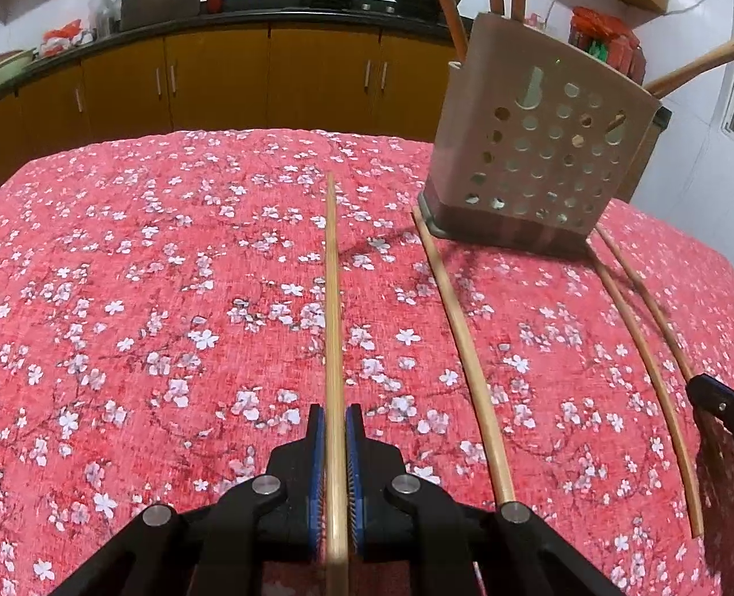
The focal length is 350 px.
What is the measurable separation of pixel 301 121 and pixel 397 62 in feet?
1.394

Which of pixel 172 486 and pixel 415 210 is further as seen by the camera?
pixel 415 210

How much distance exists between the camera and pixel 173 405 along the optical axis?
0.388ft

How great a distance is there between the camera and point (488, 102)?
159 millimetres

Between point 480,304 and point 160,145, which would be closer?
point 480,304

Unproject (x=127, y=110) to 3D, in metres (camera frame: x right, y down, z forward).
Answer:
(-0.890, -0.754, 0.988)

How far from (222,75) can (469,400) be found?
4.337 ft

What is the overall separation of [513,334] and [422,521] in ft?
0.434

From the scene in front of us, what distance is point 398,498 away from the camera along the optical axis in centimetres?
6.8

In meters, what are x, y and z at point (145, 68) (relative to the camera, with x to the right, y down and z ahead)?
(-0.767, -0.865, 0.896)

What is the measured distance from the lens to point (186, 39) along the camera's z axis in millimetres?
866

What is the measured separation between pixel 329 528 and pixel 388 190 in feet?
0.735

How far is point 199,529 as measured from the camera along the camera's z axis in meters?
0.058

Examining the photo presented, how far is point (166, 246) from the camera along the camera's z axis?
180 mm

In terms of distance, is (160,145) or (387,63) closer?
(160,145)

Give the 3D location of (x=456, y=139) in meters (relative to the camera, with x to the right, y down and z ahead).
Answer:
(0.052, -0.090, 0.182)

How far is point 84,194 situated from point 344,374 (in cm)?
26.1

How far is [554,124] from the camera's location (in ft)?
0.537

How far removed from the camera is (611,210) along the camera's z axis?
348 millimetres

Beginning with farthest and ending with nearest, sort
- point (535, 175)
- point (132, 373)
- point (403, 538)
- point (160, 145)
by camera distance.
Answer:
point (160, 145) → point (535, 175) → point (132, 373) → point (403, 538)

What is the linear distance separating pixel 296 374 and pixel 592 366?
15.8 centimetres

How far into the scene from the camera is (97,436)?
10.0cm

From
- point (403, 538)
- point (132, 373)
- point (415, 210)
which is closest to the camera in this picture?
point (403, 538)
